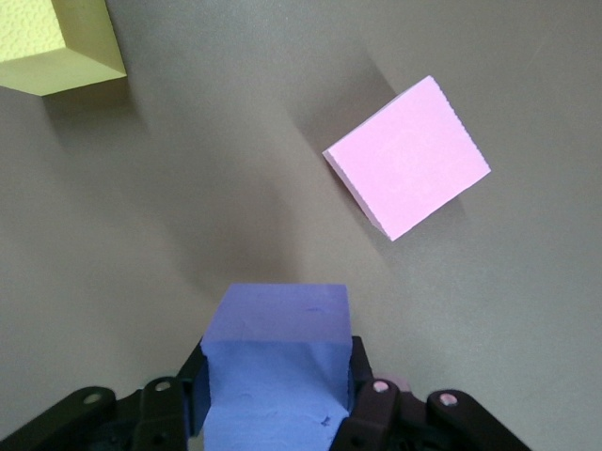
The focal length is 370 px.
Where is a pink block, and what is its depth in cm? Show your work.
Location: (406, 171)
Edge pixels: (375, 113), (441, 206)
Size in pixels = sqrt((441 - 375)**2 + (206 - 113)**2) = 114 px
True size ~ 5.9 cm
Depth = focal length * true size / size in pixels = 370 * 5.9 / 114 = 19.1 cm
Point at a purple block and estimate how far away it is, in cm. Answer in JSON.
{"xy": [276, 363], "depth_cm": 13.6}
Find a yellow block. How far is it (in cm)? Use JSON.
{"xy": [61, 42], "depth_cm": 17.6}
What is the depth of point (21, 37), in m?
0.176
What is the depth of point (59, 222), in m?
0.254
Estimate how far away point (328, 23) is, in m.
0.230
